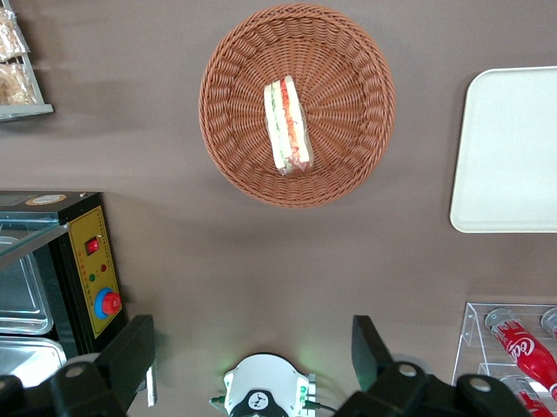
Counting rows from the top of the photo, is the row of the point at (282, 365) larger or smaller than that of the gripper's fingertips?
larger
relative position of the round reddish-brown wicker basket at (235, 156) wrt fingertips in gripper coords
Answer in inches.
left: 2.4 inches, up: 3.1 inches and forward: 16.4 inches
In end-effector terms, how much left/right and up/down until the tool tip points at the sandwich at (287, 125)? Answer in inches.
right: 0.9 inches and up: 4.8 inches
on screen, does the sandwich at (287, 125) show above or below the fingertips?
above
